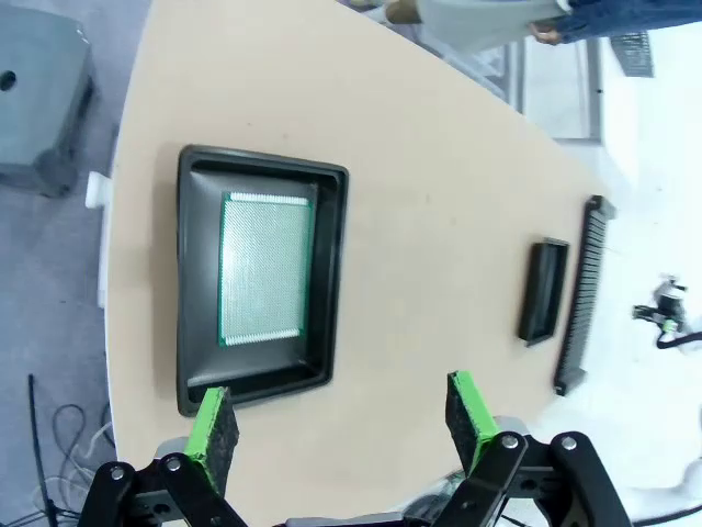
Prompt: Is pixel 325,113 nearer to the camera than pixel 349,411, or the other way round?
Response: pixel 325,113

Prompt: camera to pixel 595,101 distance pls
Measure in cm. Leave out the unit.
Response: 96.9

Prompt: What is the distance between pixel 349,411 and pixel 579,452, measured point to point (cm)? Leave out the unit.
Response: 33.9

